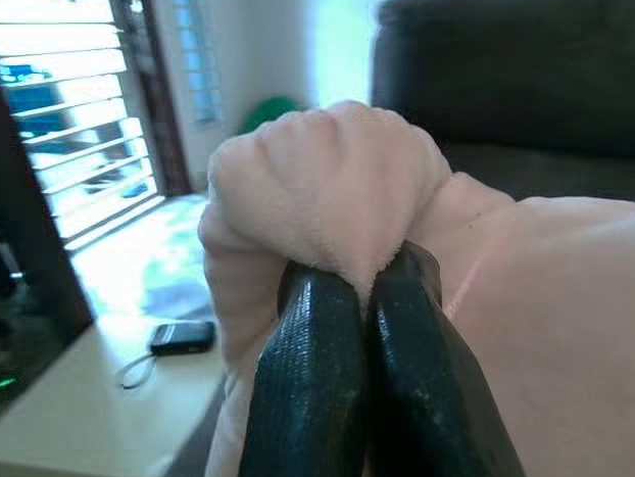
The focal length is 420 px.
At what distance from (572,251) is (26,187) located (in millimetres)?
942

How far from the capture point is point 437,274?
8.9 centimetres

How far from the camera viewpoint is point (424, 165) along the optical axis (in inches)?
4.10

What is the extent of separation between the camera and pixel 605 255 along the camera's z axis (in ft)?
0.333

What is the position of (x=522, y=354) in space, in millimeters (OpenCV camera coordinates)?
(46, 26, 93)

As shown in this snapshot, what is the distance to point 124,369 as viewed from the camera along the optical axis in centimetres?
78.2

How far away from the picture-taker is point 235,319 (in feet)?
0.389

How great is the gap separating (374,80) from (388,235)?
2.199ft

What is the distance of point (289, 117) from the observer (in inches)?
3.93

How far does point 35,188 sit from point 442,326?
0.939m

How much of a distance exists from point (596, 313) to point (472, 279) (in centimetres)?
2.8

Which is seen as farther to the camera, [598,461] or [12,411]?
[12,411]

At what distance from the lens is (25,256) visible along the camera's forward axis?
835 mm

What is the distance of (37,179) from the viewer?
0.801m

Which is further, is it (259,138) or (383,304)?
(259,138)

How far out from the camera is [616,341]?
0.088 m

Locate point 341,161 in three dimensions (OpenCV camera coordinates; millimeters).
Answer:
(5, -16, 86)

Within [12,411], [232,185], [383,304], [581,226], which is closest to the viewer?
[383,304]

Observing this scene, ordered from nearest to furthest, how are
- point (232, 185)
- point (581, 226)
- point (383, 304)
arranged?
point (383, 304), point (232, 185), point (581, 226)

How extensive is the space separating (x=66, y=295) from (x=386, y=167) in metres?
0.961

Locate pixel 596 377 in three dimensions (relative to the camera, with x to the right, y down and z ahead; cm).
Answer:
(5.9, 2.9, 8.5)

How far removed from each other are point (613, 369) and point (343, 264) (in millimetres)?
63

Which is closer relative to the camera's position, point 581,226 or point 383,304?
point 383,304
